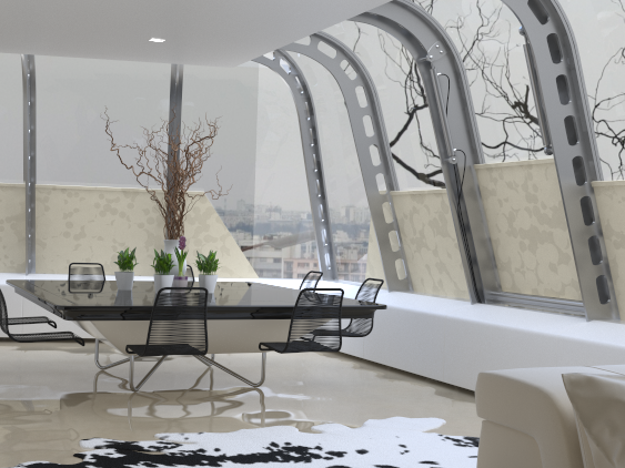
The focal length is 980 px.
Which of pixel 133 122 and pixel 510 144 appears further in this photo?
pixel 133 122

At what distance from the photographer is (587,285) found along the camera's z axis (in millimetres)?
7063

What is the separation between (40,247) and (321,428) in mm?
5725

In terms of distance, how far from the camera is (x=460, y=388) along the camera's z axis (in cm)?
840

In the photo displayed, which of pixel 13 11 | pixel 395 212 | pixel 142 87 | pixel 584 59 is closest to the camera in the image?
pixel 584 59

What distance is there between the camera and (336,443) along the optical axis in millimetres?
6043

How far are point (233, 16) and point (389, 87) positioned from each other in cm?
246

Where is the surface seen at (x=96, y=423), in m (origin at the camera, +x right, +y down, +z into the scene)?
(-1.42, 1.24, 6.51)

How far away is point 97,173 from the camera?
1107cm

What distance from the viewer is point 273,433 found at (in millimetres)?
6294

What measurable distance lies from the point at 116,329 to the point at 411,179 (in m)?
3.58

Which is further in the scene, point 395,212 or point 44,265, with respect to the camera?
point 44,265

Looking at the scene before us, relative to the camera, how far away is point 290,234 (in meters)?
11.6

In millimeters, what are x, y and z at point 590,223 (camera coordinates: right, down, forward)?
(2036, -77, 7165)

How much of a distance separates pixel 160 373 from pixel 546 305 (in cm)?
344

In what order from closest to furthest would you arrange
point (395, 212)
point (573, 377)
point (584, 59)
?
point (573, 377), point (584, 59), point (395, 212)

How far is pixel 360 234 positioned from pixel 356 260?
387 mm

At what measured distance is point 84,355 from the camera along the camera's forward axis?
32.3ft

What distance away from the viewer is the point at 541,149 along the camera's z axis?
7561 mm

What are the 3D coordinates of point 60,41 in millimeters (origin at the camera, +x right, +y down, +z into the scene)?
(-2209, -1690, 8715)

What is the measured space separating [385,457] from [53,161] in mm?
6554

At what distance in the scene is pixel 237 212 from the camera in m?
11.4

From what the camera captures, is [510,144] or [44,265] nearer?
[510,144]
